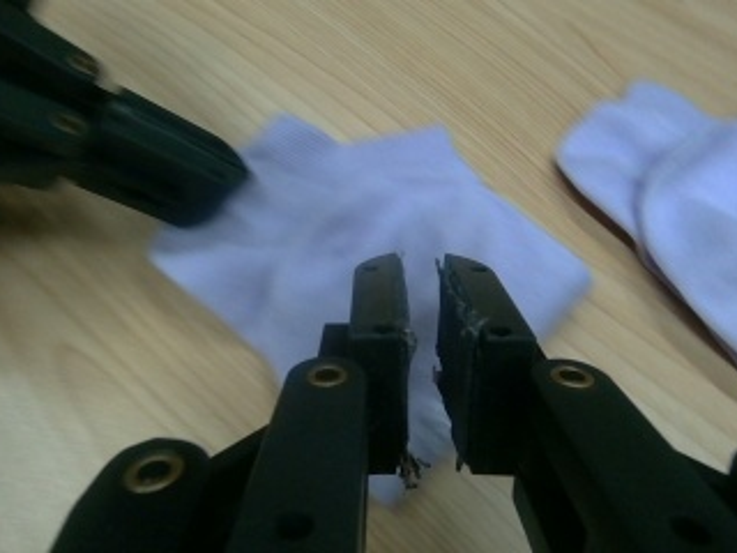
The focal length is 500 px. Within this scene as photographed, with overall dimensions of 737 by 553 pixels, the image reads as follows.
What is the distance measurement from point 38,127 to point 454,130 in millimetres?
128

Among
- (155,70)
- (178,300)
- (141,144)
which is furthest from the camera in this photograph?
(155,70)

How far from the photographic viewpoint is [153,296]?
0.142 metres

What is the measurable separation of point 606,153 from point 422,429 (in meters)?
0.121

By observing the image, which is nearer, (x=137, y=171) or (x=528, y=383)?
(x=528, y=383)

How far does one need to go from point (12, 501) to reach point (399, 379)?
0.342ft

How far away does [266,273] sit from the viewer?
14.0 cm

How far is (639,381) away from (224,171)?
0.130 meters

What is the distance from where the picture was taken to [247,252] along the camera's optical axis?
14.5 centimetres

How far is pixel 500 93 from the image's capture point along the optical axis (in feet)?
0.627

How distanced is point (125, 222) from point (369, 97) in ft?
0.312

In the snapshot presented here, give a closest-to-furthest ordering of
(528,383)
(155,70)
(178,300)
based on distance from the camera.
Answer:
(528,383), (178,300), (155,70)

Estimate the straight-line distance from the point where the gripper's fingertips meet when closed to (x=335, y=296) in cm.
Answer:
2.6

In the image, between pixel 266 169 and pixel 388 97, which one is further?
pixel 388 97

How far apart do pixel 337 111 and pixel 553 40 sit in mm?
101

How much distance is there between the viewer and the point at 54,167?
0.111 m

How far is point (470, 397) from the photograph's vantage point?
2.86 inches

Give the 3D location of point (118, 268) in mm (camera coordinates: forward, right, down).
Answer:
(145, -73, -2)

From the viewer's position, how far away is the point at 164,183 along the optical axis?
131mm

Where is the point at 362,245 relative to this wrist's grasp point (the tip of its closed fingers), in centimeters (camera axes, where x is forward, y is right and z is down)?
(2.8, -1.1, -1.5)

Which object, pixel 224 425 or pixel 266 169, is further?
pixel 266 169

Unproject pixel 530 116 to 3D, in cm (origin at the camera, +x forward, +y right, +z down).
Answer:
(18.7, 6.1, -6.0)

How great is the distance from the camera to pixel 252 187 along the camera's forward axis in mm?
157

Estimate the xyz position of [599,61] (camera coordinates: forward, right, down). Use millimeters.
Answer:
(205, 95, -89)

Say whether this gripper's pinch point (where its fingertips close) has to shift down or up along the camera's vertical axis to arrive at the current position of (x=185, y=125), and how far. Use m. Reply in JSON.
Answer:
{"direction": "up", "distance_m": 0.047}

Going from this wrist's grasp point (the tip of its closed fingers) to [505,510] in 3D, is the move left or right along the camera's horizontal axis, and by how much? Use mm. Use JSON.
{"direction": "right", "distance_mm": 25}

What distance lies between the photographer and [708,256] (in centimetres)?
14.5
